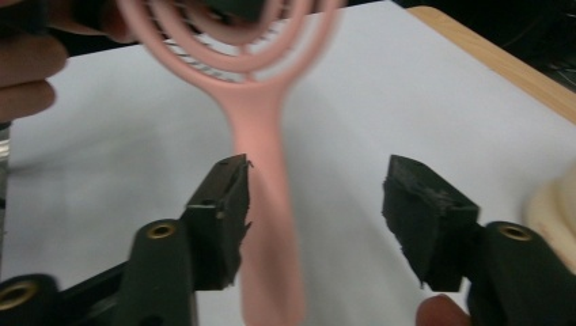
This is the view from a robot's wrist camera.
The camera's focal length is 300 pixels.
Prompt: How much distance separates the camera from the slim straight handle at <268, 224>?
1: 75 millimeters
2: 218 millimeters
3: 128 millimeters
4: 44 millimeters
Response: 3

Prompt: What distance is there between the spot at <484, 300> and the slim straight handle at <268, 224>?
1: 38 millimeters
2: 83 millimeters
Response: 2

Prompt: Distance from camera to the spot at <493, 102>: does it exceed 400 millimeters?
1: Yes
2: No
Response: 2

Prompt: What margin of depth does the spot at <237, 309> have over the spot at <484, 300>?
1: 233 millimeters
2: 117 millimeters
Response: 2

